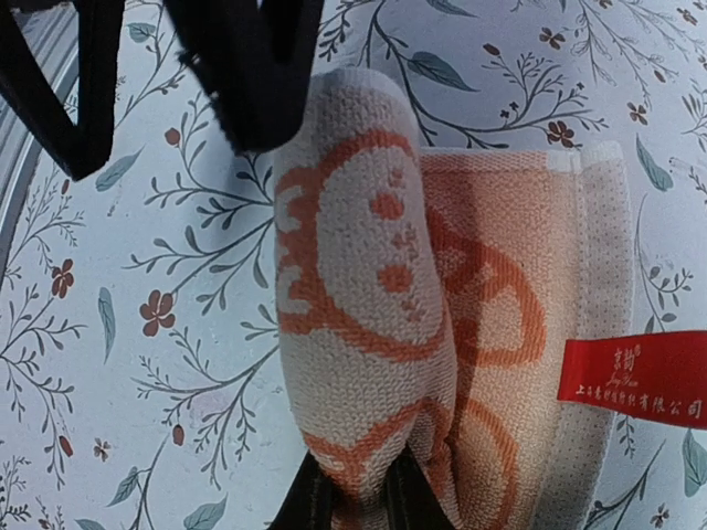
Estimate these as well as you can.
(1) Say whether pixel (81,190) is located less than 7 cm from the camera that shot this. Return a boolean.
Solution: False
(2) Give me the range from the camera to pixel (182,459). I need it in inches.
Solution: About 4.7 in.
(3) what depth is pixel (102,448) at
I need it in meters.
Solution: Its depth is about 0.123 m.
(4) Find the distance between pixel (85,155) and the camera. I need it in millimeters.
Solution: It's roughly 87 mm from the lens.
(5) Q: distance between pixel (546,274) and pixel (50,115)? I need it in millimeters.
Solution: Estimated: 141 mm.
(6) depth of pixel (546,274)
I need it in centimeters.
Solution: About 9.0 cm from the camera.
